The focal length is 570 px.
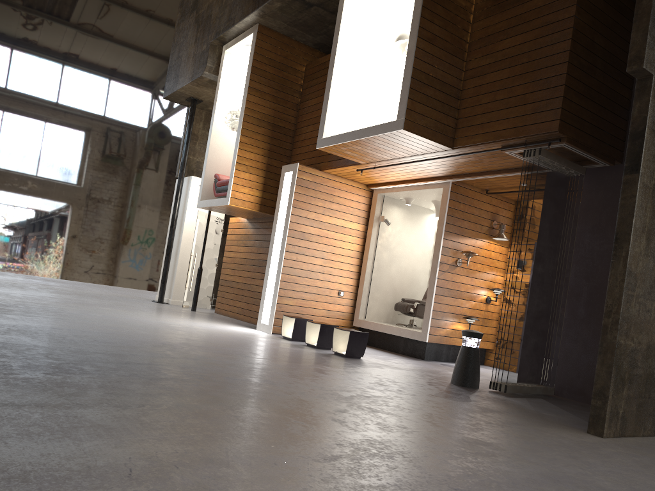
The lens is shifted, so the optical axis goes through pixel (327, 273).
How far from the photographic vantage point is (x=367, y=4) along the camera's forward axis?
29.6ft

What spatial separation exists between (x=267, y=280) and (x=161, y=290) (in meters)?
4.51

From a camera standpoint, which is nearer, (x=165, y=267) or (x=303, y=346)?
(x=303, y=346)

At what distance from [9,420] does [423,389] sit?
424 cm

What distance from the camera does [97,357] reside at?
4949 millimetres

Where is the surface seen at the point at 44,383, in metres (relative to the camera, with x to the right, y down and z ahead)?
(-1.84, 0.72, 3.68)

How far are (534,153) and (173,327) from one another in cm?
557

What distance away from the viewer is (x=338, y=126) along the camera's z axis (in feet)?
29.1

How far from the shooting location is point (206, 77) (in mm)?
12289

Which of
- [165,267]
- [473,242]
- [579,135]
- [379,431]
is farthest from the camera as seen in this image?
[165,267]

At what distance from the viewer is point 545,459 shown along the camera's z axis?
377 cm

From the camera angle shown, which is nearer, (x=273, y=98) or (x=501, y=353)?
(x=501, y=353)

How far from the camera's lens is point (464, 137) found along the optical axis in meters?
7.56

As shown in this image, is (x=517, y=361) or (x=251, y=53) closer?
(x=517, y=361)

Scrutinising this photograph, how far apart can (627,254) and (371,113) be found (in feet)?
17.3

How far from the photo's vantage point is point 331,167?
1011 cm

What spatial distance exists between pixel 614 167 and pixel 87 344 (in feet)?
21.7

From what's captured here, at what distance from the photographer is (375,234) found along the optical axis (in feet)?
36.0

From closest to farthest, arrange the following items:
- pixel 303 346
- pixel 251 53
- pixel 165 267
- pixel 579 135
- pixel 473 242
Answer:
pixel 579 135
pixel 303 346
pixel 473 242
pixel 251 53
pixel 165 267

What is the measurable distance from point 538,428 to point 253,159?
770cm

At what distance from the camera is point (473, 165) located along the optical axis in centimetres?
835

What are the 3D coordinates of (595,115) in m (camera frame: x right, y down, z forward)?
(3.20, -1.90, 6.78)

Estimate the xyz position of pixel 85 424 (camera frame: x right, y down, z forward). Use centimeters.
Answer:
(-125, 78, 293)
